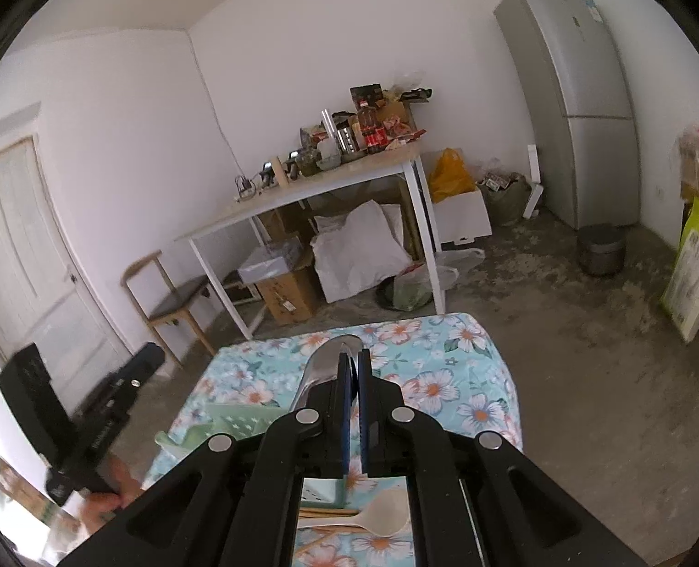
From this vantage point, how far off is the spot at 343,151, in m?
Somewhere near 1.3 m.

Kindly provide the distance between the spot at 214,457 and the spot at 343,151. Measure in m.
roughly 1.4 m

Distance from the spot at 524,197 to the spot at 548,254, in m?
Best guess: 0.6 m.

How far off is the spot at 189,390 from whoever took this picture, in m?
Estimated at 1.3 m.

Depth-wise, which is further back, the spot at 214,457 or the spot at 506,249?
The spot at 506,249, by depth.

